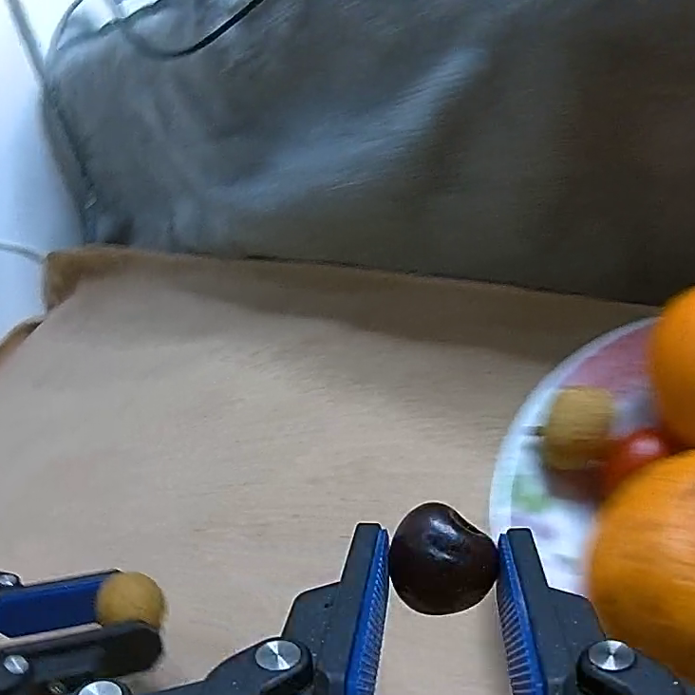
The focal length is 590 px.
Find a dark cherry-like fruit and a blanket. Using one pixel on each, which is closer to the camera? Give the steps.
Dark cherry-like fruit: at (443, 569), depth ≈ 11.4 cm
Blanket: at (241, 461), depth ≈ 26.4 cm
Compare the depths: 11.4 < 26.4
Closer to the camera: dark cherry-like fruit
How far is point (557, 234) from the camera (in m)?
0.237
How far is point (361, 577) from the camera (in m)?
0.101
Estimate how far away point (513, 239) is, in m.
0.249
